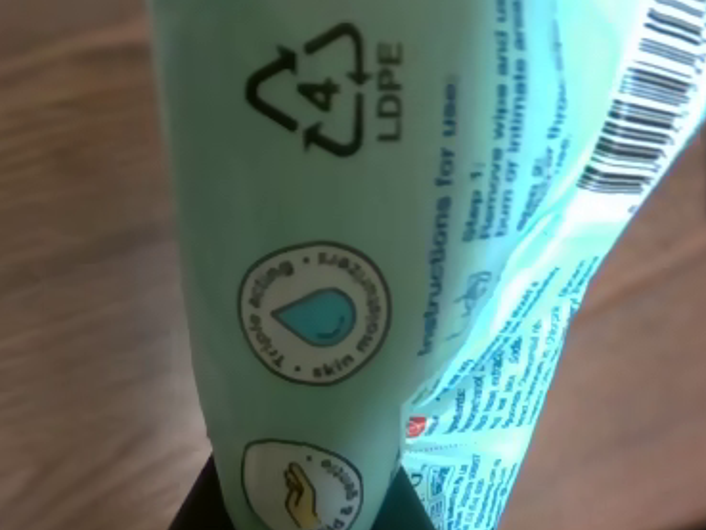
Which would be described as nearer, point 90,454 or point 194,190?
point 194,190

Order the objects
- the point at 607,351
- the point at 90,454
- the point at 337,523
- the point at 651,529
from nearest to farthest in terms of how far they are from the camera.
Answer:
the point at 337,523 → the point at 90,454 → the point at 607,351 → the point at 651,529

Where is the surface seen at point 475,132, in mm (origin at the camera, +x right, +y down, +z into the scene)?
(10, -11, 54)

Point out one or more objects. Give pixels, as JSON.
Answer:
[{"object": "barcode", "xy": [666, 75]}]

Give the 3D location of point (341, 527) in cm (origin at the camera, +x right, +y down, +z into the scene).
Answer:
(-0.1, 2.8, 6.7)

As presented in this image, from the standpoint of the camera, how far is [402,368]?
60 mm

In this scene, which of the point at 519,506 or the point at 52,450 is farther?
the point at 519,506

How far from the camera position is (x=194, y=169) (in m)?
0.051

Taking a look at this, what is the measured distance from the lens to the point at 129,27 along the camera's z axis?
20.7 centimetres

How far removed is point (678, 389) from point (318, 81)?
351mm

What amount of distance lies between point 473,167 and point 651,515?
15.58 inches

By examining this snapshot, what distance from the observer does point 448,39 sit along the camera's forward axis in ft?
0.163

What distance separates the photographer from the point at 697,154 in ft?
0.923

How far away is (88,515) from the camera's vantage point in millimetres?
292

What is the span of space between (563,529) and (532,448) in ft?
0.228

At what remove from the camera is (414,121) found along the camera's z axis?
51 mm

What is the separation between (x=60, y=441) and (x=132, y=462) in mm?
34

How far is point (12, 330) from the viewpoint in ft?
0.798
